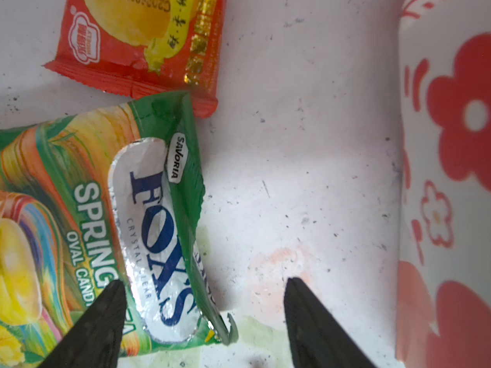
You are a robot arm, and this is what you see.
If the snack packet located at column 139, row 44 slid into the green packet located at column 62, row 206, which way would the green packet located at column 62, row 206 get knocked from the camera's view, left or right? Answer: Left.
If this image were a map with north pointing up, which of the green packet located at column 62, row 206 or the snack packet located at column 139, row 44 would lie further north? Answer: The snack packet.
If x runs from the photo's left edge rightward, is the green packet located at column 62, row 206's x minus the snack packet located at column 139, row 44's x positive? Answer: No.
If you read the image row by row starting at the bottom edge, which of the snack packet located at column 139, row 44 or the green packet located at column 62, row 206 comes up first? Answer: The green packet.
